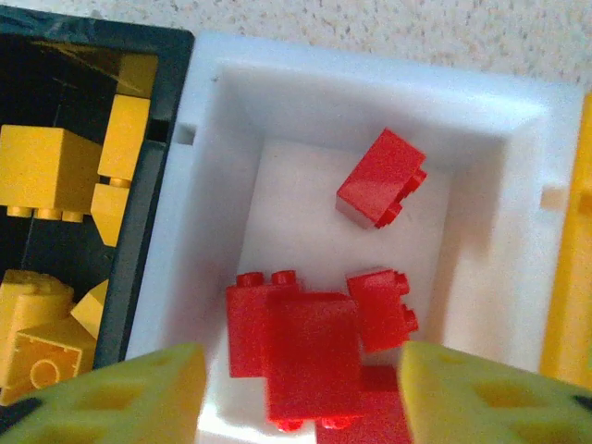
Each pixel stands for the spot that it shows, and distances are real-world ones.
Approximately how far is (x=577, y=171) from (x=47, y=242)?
240mm

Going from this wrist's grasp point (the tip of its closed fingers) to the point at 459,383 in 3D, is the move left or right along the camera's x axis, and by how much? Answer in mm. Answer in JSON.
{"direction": "right", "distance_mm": 29}

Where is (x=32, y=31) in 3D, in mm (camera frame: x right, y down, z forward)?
(-90, -66, 122)

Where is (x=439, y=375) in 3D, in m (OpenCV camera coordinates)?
(0.028, 0.030, 0.071)

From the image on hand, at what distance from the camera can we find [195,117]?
115 millimetres

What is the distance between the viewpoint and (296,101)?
0.432ft

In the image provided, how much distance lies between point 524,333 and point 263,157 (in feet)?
0.450

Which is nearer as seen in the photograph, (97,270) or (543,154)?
(543,154)

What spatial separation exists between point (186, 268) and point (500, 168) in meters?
0.114

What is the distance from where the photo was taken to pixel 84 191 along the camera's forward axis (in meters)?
0.185

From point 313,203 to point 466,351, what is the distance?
0.097 m

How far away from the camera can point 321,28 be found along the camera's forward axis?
19.4cm

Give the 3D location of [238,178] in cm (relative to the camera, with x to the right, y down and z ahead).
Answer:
(-2.6, -2.1, 15.7)

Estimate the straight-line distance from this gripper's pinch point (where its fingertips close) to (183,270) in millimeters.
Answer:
51

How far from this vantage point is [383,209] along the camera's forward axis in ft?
0.443

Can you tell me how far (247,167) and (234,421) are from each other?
12.6 cm

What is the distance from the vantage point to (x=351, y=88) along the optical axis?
116 millimetres

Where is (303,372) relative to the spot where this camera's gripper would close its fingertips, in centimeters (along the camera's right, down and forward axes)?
(0.1, 1.6, 3.2)

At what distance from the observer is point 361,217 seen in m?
0.148

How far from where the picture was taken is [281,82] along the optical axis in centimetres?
12.0

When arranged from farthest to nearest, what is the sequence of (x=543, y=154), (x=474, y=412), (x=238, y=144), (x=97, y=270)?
(x=97, y=270) → (x=238, y=144) → (x=543, y=154) → (x=474, y=412)

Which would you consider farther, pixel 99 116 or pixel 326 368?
pixel 99 116

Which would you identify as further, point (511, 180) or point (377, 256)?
point (377, 256)

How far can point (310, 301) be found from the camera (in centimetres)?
13.0

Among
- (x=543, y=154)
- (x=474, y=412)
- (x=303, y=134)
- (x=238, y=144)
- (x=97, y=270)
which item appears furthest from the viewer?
(x=97, y=270)

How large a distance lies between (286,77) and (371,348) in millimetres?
109

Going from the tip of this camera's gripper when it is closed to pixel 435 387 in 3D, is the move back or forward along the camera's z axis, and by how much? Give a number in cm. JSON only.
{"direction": "back", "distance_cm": 2.0}
